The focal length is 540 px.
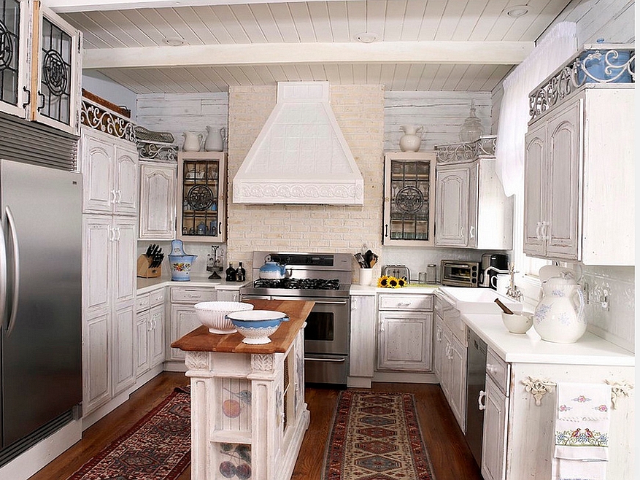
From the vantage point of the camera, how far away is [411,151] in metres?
5.57

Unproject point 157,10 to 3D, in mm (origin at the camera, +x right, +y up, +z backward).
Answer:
(-1135, 1607, -3798)

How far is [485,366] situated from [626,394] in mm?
724

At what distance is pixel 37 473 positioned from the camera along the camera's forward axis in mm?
3215

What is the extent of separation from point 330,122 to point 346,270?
150cm

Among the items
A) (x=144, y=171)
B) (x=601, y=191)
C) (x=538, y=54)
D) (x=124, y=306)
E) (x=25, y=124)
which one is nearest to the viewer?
(x=601, y=191)

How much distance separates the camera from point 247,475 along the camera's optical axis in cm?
283

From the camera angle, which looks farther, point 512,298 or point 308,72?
point 308,72

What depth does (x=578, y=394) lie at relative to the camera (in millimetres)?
2406

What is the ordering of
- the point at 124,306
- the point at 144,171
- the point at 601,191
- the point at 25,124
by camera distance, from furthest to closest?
1. the point at 144,171
2. the point at 124,306
3. the point at 25,124
4. the point at 601,191

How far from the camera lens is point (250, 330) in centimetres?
262

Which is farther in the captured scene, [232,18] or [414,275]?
[414,275]

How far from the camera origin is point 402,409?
14.8 ft

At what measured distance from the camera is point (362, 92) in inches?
223

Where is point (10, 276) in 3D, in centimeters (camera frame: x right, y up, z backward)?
(-164, -19, -286)

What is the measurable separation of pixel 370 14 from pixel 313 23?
45cm

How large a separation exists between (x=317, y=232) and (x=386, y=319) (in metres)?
1.21

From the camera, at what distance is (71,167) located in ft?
12.0

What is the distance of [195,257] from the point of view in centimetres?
570

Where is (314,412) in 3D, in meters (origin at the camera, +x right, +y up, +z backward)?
(-0.04, -1.40, -4.41)

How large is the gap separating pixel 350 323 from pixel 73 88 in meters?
3.04

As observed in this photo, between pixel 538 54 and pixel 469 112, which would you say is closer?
pixel 538 54

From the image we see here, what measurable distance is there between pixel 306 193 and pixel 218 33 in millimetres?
1629
